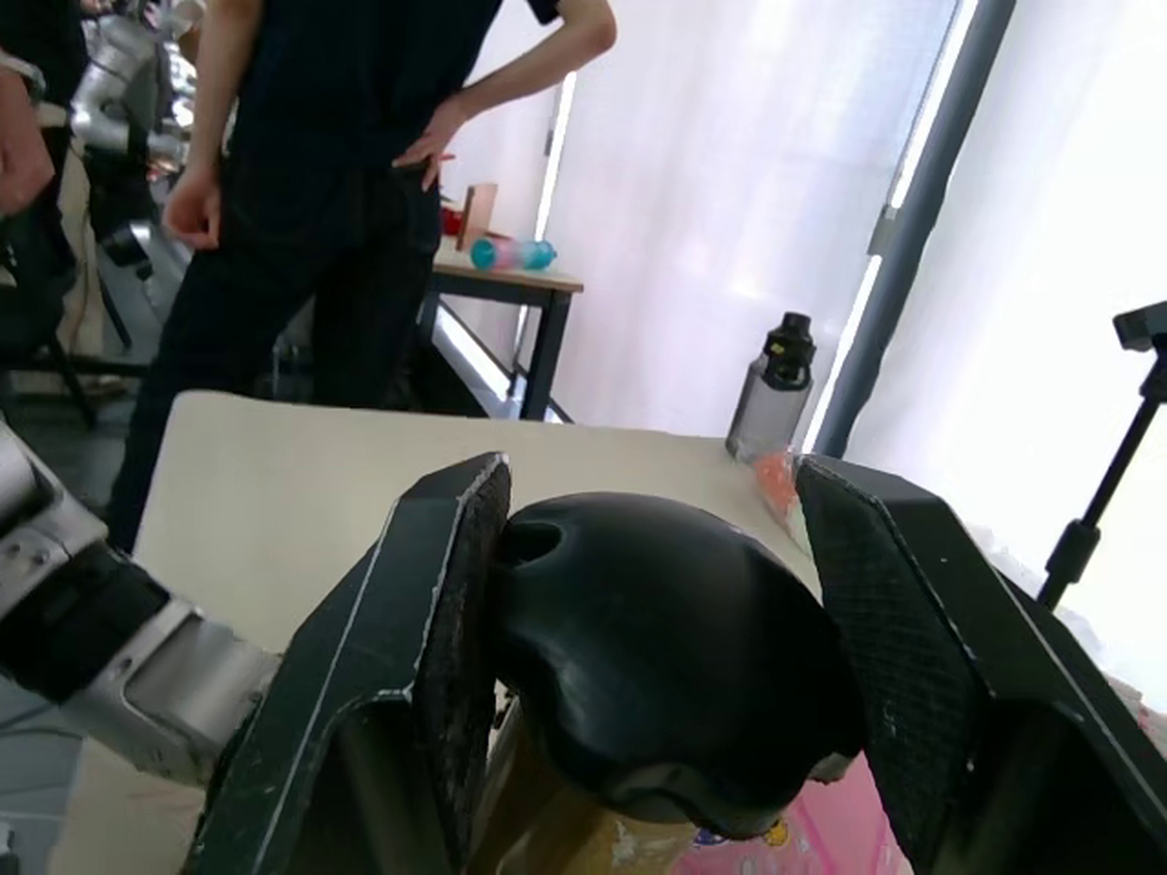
| width of the black T-handle at pixel <666, 658> | 4.3 cm |
| the black T-handle at pixel <666, 658> camera range | 7.0 cm |
